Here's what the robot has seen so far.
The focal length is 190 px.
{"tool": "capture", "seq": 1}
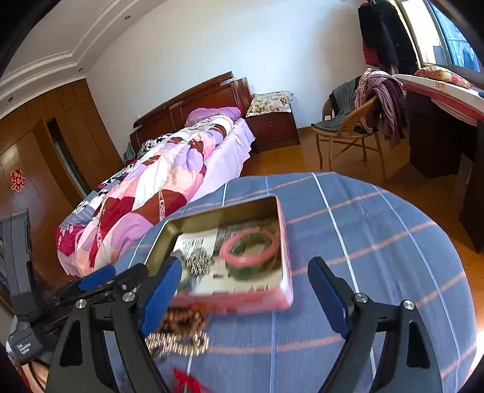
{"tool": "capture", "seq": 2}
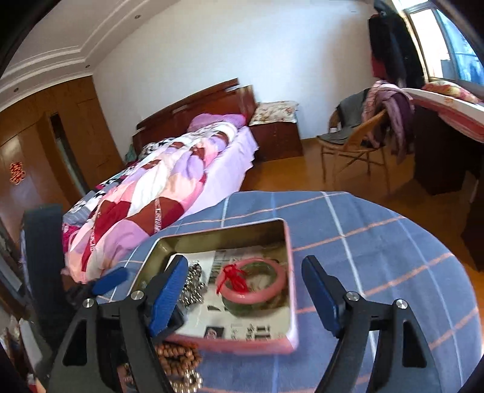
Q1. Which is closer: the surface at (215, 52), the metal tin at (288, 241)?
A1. The metal tin at (288, 241) is closer to the camera.

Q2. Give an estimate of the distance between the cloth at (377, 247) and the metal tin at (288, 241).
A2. Around 4.5 inches, point to point.

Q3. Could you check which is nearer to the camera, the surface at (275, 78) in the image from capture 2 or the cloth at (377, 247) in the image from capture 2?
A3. That would be the cloth at (377, 247) in the image from capture 2.

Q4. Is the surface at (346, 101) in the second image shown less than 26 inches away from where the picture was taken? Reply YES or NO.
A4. NO.

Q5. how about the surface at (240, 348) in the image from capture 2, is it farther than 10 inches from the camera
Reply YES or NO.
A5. NO.

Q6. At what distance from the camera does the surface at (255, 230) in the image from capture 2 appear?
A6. Close to 9.4 inches.

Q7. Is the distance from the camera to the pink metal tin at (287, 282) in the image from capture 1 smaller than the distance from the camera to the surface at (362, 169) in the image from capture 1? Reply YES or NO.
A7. YES.

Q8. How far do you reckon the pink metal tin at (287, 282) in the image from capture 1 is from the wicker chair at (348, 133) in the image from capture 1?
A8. approx 40.9 inches

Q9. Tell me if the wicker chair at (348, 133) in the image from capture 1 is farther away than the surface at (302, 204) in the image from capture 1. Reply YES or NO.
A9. YES.

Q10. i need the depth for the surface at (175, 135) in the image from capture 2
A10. Roughly 88.6 inches.

